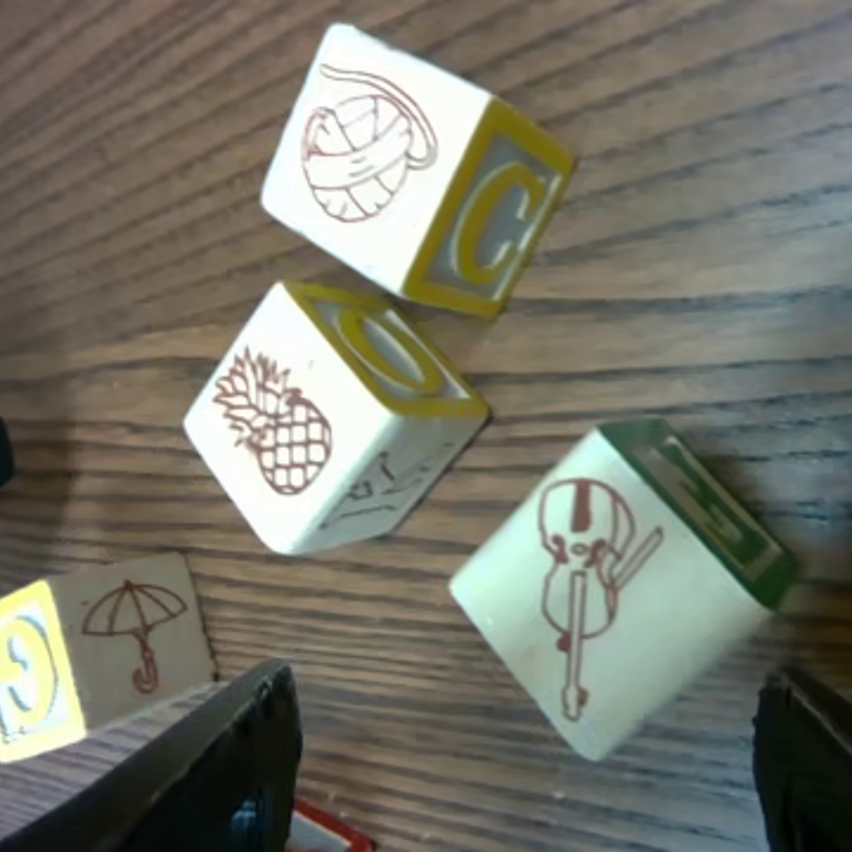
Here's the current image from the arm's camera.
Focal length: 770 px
To get the pineapple block at <332, 422> over to the violin block at <633, 571>, would it have to go right or left in the image? Right.
To get the pineapple block at <332, 422> to the violin block at <633, 571>, which way does it have to go in the frame: down or up? Down.
Is the violin block at <633, 571> thinner than 9 centimeters in width? Yes.
